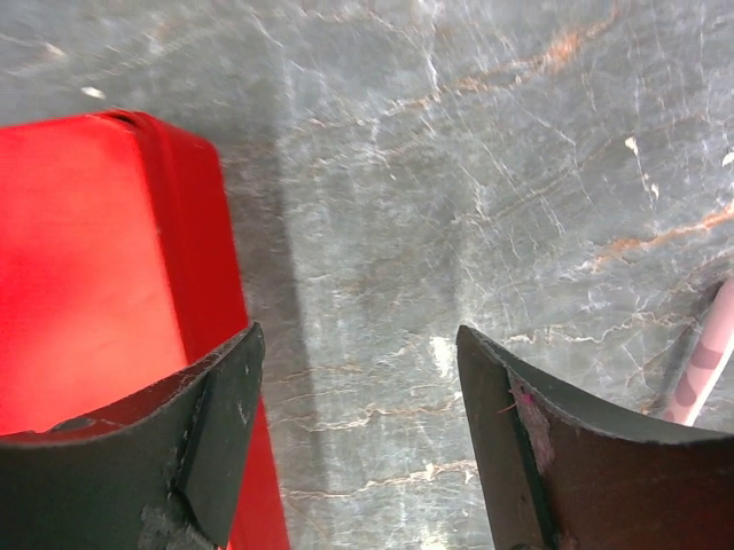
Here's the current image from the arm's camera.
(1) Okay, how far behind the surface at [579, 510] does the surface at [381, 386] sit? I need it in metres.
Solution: Around 0.170 m, I think.
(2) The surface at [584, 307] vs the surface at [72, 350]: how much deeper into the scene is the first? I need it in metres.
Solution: 0.062 m farther.
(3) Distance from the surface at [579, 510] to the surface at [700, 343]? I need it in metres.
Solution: Straight line: 0.209 m.
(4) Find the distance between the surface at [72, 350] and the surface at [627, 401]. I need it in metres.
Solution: Somewhere around 0.256 m.
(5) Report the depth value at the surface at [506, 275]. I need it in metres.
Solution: It's 0.225 m away.
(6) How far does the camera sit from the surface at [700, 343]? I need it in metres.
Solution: Maybe 0.224 m.
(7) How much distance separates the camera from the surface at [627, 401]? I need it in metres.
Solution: Maybe 0.231 m.
